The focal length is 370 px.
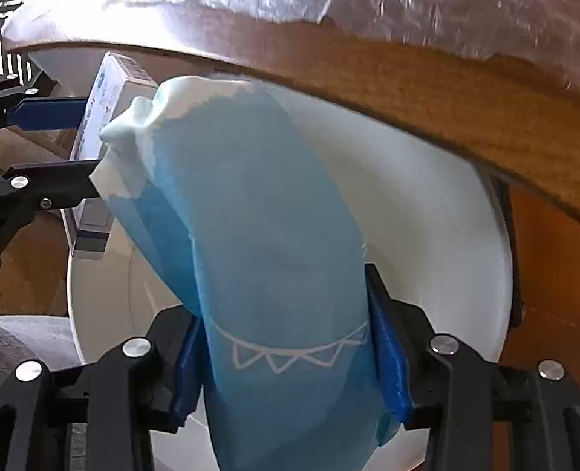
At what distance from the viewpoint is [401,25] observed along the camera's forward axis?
0.12 metres

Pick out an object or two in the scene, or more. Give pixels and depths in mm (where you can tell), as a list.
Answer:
- blue paper bag [248,263]: 87 mm
- white bin [459,204]

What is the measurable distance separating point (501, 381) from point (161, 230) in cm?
9.0

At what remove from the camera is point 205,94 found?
88 millimetres

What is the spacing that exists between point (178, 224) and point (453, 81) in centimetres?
9.7

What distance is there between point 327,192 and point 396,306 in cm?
3.6

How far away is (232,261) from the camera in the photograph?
0.09 metres

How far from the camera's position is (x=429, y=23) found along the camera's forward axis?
0.378ft

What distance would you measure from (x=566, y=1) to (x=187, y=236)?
6.47 inches

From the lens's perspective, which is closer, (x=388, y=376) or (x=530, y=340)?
(x=388, y=376)

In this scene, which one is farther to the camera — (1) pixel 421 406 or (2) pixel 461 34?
(2) pixel 461 34

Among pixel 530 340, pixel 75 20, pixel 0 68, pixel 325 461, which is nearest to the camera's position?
pixel 325 461

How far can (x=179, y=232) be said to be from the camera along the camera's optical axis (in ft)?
0.29

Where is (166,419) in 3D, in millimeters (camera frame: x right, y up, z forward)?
(-25, -39, 69)

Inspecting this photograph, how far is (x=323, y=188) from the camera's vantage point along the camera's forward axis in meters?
0.10

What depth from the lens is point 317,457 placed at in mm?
96

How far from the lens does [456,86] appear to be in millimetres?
108

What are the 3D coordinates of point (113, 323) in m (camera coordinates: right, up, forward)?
(-0.119, -0.062, 0.230)
